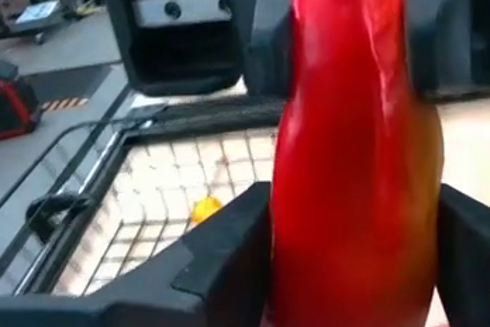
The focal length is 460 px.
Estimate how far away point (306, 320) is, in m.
0.084
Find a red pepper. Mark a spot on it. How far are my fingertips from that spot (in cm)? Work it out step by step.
Where the fingertips would meet: at (350, 201), depth ≈ 11.0 cm
Red pepper: at (358, 150), depth ≈ 7.7 cm
Ahead = object depth - fingertip depth = 7.7 - 11.0 = -3.3 cm
Right of the fingertips ≈ -0.2 cm
Down from the fingertips ≈ -1.4 cm
Distance = √(ahead² + right² + down²) = √((-3.3)² + (-0.2)² + (-1.4)²) = 3.6 cm
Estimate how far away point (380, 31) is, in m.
0.076
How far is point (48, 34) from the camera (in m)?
3.661
